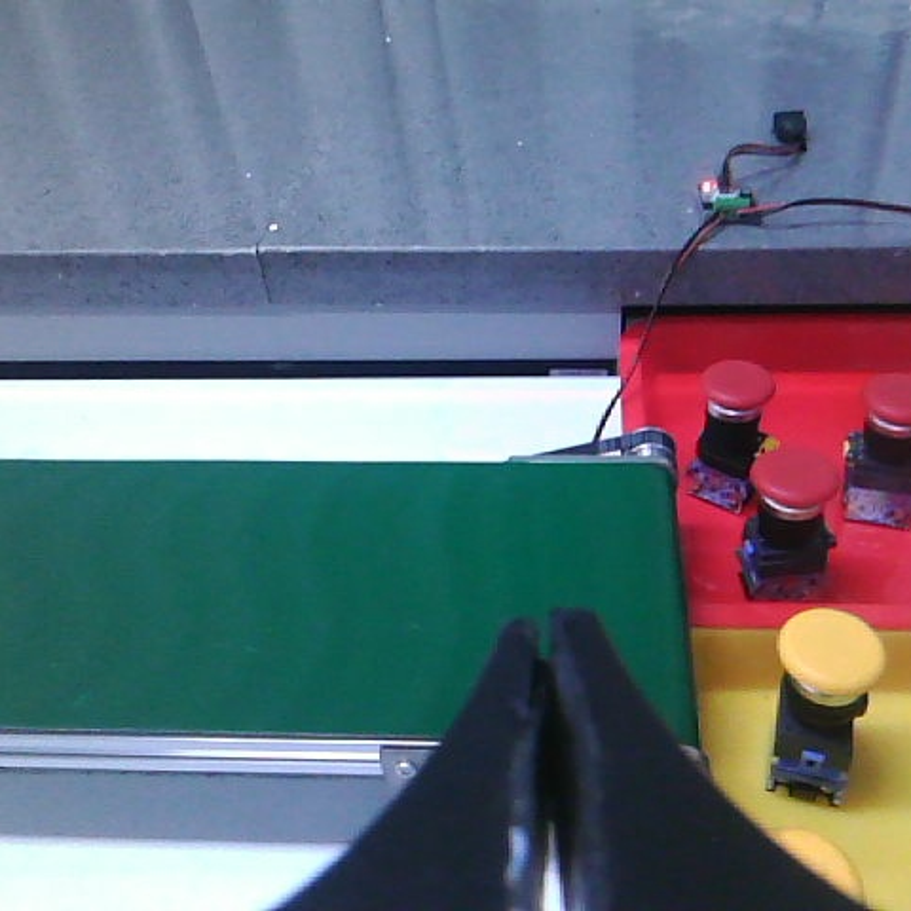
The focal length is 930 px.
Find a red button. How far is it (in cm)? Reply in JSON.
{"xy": [737, 384], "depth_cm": 46.8}
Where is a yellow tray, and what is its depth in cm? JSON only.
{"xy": [910, 836], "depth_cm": 36.3}
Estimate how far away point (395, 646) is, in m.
0.36
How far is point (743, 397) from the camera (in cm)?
46.1
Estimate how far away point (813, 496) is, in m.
0.40
